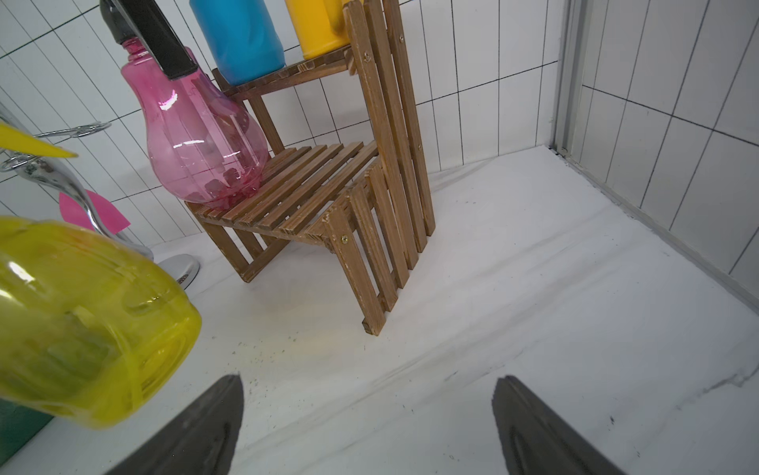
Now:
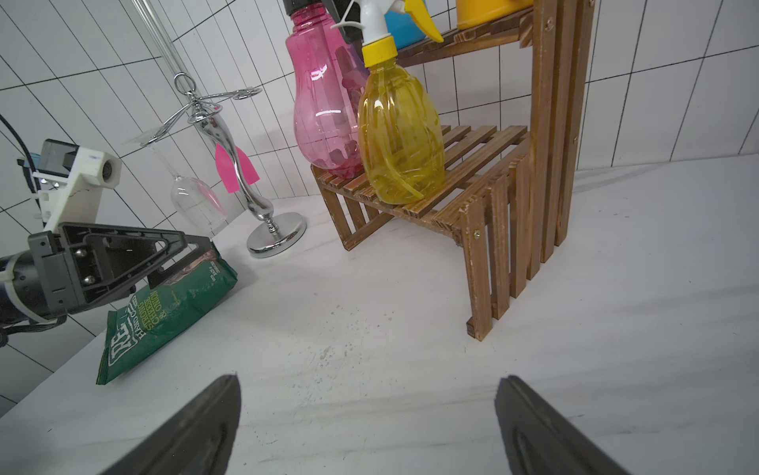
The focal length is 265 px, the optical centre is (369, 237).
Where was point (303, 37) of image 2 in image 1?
[142, 66]
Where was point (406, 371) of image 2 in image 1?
[314, 386]
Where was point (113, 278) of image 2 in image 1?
moved
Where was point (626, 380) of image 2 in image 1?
[483, 332]
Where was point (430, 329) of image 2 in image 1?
[333, 338]
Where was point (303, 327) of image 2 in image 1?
[200, 378]
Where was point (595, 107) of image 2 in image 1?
[442, 119]
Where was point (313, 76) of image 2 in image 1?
[162, 106]
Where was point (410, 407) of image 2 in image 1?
[319, 420]
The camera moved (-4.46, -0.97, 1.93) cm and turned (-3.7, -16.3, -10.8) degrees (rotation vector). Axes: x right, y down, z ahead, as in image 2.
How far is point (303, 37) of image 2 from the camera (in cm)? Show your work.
Same point in image 1: (142, 66)
Lens distortion: small, but non-square pixels can throw off triangulation
Depth by eye ≈ 31.9 cm
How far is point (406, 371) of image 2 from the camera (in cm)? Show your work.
Same point in image 1: (314, 386)
Lens distortion: small, but non-square pixels can throw off triangulation
Depth by eye ≈ 30.7 cm
